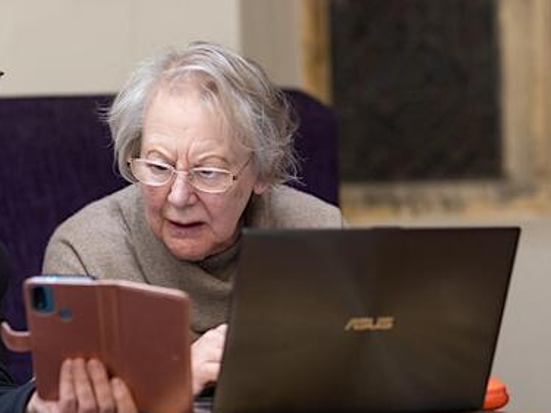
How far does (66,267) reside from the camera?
2.86 m

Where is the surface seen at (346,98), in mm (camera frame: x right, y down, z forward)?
(171, -259, 4439)

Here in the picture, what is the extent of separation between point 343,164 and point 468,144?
309 millimetres

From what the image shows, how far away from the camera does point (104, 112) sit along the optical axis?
3.45 meters

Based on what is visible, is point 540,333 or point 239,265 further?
point 540,333

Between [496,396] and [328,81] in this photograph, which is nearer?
[496,396]

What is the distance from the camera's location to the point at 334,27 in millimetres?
4424

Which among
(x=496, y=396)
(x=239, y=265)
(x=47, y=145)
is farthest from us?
(x=47, y=145)

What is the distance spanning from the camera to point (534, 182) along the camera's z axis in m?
4.49

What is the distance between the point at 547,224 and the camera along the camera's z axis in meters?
4.39

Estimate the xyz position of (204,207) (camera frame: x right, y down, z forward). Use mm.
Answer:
(-108, 1, 2789)

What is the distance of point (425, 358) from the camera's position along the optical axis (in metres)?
2.27

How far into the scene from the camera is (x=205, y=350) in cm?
237

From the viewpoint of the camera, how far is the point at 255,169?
112 inches

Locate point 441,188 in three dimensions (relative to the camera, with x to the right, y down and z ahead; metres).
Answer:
(0.40, -0.04, 4.45)

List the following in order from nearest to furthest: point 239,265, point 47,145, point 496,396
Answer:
point 239,265, point 496,396, point 47,145

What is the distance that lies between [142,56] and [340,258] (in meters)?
1.84

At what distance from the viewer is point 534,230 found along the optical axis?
14.2ft

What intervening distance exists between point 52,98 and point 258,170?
75 centimetres

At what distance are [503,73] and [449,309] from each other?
229cm

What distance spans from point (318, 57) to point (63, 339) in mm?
2297

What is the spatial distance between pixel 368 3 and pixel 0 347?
193cm

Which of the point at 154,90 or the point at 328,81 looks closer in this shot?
the point at 154,90
